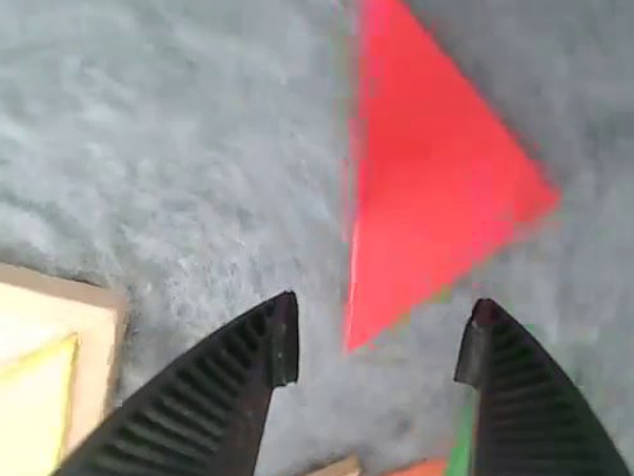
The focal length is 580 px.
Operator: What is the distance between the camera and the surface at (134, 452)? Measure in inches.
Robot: 3.3 in.
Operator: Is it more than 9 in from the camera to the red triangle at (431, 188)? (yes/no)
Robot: No.
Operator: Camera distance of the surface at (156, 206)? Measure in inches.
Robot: 6.1 in.
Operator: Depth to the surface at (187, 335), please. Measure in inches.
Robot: 6.8 in.
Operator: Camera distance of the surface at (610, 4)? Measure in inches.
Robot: 5.0 in.
